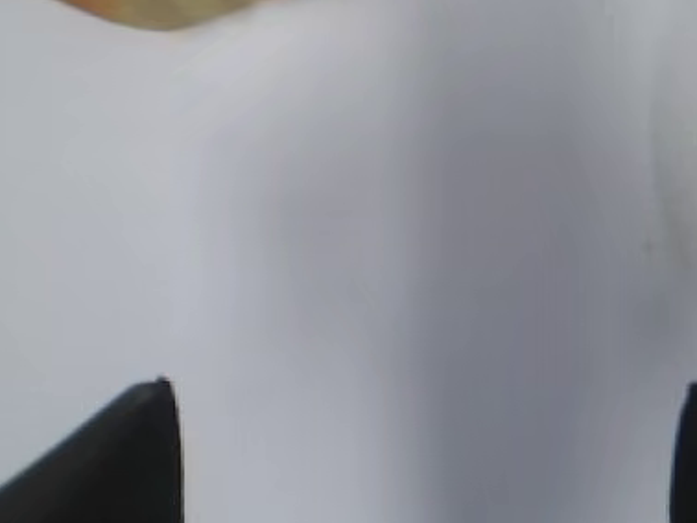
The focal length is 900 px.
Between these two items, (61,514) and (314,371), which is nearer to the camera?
(61,514)

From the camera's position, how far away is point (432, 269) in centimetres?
24.1

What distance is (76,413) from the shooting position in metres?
0.25

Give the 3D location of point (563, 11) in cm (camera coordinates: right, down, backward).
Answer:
(5.4, -6.3, -22.3)

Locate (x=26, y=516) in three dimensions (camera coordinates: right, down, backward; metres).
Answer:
(-0.030, 0.023, -0.088)

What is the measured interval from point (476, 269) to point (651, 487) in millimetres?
87

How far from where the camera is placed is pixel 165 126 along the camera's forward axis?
225 mm

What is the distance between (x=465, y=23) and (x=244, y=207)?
0.07 m

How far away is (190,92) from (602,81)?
0.10 meters

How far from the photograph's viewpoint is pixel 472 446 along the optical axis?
257 millimetres

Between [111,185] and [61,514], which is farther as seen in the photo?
[111,185]

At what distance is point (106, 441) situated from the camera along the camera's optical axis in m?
0.10

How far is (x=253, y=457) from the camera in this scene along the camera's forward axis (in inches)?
9.92

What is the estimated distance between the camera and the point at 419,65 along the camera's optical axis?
0.23 m

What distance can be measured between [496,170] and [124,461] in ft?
0.50

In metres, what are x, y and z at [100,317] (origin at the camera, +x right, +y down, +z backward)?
(-0.063, 0.014, -0.238)

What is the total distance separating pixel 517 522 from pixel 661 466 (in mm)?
45

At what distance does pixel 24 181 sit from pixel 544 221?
5.20 inches

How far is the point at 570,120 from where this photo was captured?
0.761ft

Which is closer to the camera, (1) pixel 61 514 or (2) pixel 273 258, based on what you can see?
(1) pixel 61 514

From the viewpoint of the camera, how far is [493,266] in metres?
0.24
